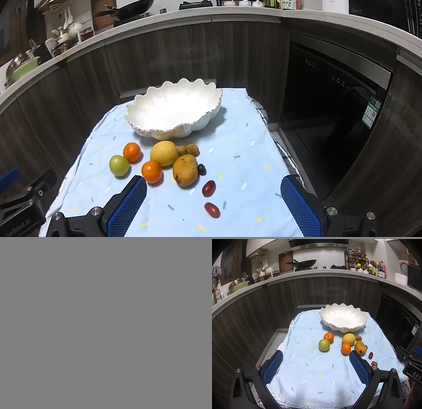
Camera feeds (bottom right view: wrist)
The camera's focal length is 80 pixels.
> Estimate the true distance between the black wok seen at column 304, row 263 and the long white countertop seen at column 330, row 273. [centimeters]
Roughly 38.7 centimeters.
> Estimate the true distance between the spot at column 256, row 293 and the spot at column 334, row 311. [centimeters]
Roughly 80.5 centimeters.
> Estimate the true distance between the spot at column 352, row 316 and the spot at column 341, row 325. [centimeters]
Roughly 12.9 centimeters.
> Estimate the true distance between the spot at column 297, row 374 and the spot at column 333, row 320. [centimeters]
Roughly 37.4 centimeters.
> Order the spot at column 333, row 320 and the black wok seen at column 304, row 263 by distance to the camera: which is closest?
The spot at column 333, row 320.
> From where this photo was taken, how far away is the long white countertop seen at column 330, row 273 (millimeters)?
Roughly 628 millimeters.
